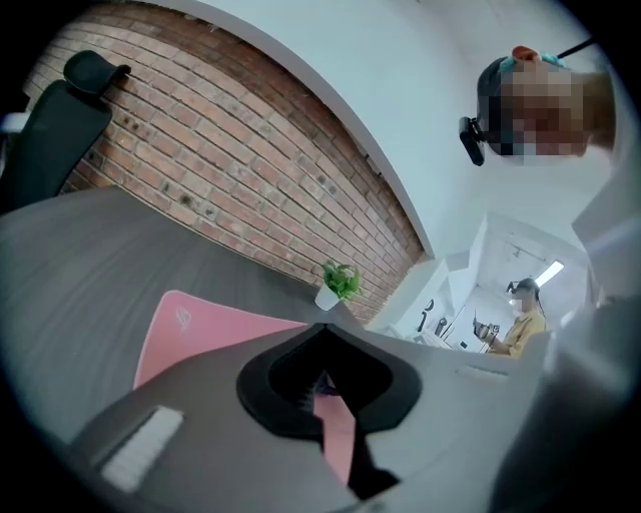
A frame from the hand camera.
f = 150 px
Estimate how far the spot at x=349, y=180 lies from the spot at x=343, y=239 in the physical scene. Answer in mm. 294 millimeters
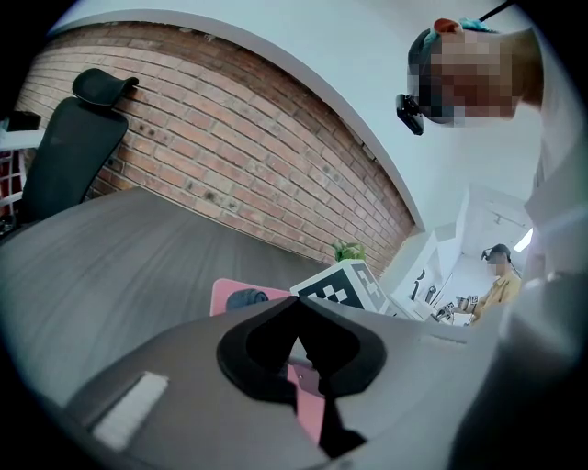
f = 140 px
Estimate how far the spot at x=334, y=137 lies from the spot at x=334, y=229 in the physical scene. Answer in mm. 484 millimeters
